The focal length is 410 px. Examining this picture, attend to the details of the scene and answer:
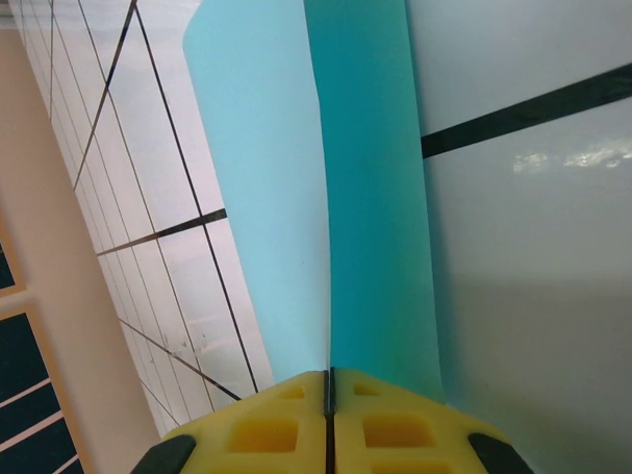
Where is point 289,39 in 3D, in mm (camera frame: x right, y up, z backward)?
(-6, 47, -98)

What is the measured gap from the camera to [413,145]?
0.258 ft

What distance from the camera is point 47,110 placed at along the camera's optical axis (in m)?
0.588

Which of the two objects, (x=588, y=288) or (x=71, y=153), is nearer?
(x=588, y=288)

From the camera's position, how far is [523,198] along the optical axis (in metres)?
0.065

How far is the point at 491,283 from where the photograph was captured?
0.075 metres

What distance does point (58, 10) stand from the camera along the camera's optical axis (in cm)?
31.7

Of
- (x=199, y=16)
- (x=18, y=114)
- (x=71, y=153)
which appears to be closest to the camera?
(x=199, y=16)

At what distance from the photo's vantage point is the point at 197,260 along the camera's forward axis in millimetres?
216

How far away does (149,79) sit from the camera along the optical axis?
19.4cm

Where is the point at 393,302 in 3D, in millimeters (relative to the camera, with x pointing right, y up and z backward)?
(17, -14, -90)

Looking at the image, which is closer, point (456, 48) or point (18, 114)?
point (456, 48)

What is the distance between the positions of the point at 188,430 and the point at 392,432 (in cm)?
3.4

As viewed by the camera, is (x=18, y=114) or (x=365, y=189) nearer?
(x=365, y=189)

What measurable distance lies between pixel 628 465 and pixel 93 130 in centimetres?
39.2

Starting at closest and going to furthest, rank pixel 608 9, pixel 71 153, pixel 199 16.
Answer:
pixel 608 9
pixel 199 16
pixel 71 153

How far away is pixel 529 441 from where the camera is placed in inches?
3.06

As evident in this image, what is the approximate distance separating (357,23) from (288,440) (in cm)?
7.6

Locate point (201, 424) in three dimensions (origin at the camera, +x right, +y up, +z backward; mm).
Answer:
(-19, -31, -67)

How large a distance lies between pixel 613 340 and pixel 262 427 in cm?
5.7

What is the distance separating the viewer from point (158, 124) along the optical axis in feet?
0.660

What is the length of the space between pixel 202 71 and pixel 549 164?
0.120 metres

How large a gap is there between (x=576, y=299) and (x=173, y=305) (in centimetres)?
27.3
